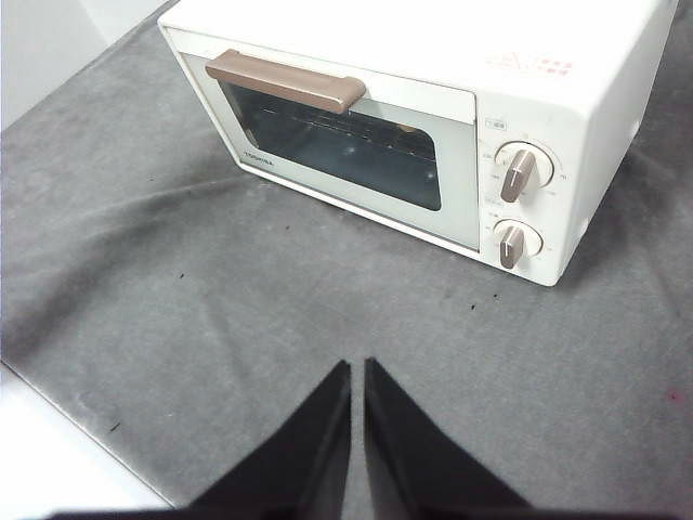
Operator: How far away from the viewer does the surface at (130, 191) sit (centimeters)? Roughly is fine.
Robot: 61 cm
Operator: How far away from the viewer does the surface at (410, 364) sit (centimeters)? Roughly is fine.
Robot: 41 cm
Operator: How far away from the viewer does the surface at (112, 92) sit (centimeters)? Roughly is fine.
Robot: 75 cm
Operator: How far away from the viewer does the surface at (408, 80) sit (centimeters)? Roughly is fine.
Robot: 31 cm
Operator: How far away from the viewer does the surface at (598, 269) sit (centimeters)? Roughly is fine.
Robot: 42 cm
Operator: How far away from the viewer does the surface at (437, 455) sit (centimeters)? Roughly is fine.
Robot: 8 cm
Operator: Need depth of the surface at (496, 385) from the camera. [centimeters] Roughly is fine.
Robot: 38 cm
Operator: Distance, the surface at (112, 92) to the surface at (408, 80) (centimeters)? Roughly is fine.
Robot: 62 cm
